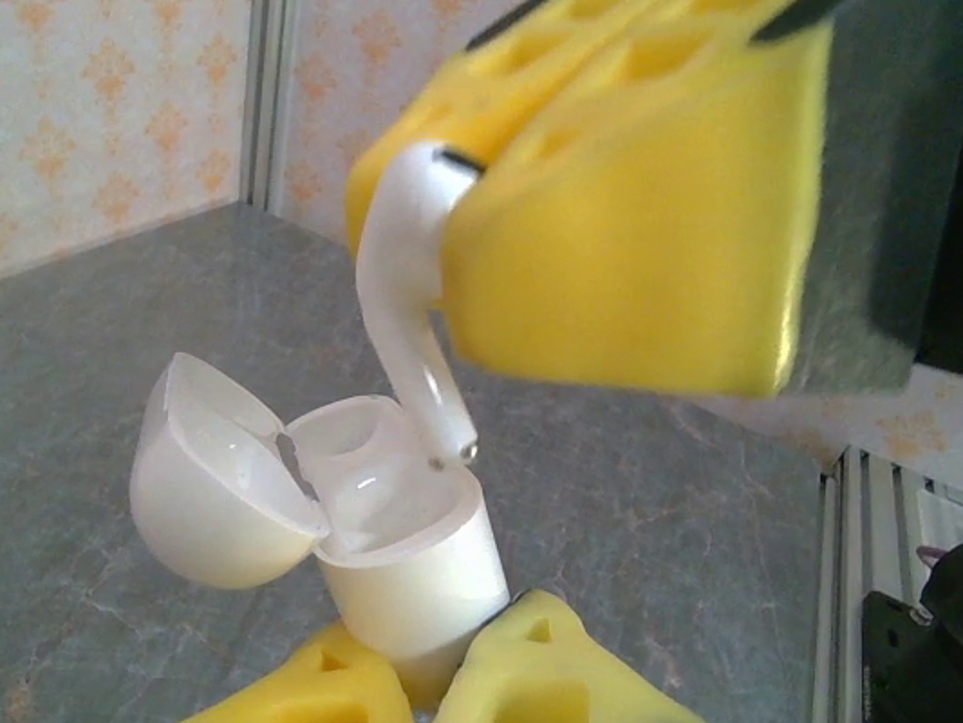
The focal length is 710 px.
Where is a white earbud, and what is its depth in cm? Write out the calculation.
Pixel: (402, 297)
Opposite edges: (415, 423), (419, 143)
Size in pixels = √((419 - 415)² + (423 - 143)²) = 280 px
Actual size ≈ 2.9 cm
Depth = focal length × actual size / size in pixels = 710 × 2.9 / 280 = 7.4 cm
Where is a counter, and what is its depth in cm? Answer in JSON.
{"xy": [31, 369], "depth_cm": 53.5}
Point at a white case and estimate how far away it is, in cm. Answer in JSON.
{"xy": [402, 568], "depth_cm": 7.6}
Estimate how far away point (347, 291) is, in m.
0.737
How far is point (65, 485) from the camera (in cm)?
45.2
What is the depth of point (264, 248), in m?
0.778
